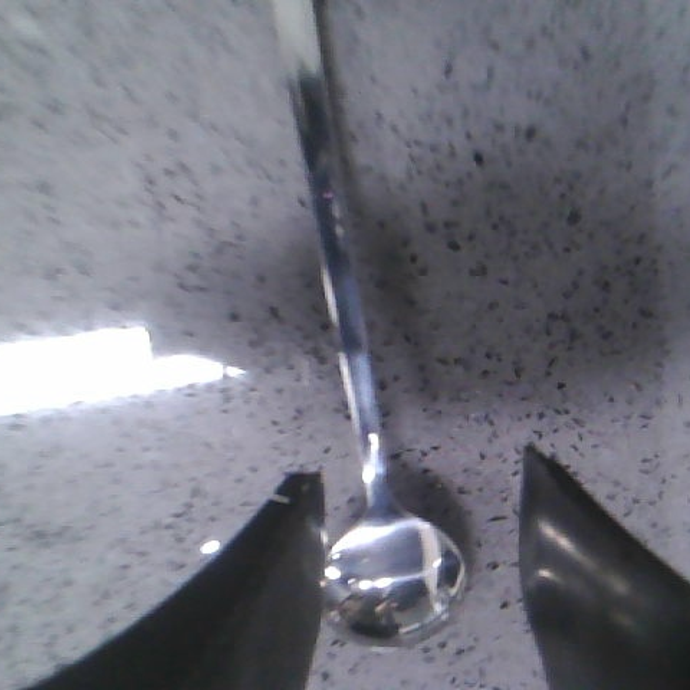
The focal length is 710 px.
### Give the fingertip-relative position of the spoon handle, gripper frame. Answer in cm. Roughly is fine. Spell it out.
left by three centimetres, then up by seven centimetres, then forward by six centimetres

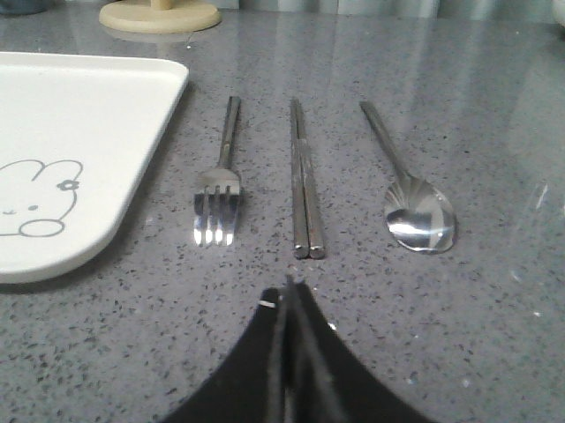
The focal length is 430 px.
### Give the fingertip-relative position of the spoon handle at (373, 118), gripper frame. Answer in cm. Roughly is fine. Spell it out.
right by seven centimetres, then up by one centimetre, then forward by twenty-three centimetres

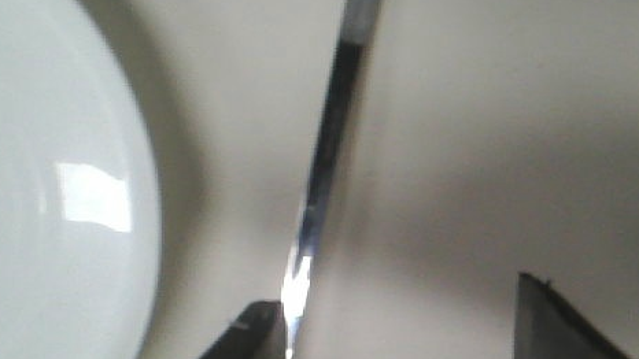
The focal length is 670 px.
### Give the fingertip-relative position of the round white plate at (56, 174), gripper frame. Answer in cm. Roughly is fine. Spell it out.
left by ten centimetres, then up by zero centimetres, then forward by eight centimetres

